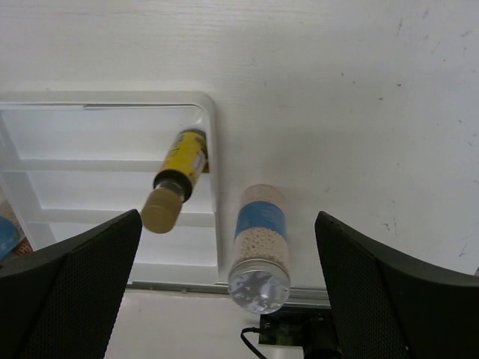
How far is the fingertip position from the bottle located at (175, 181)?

The Euclidean distance from the gripper fingertips to the bottle located at (175, 181) is 11.7 centimeters.

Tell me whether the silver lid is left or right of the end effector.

Aligning the TCP with the silver lid requires a shift to the right.

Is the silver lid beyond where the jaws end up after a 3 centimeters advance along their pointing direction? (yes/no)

No

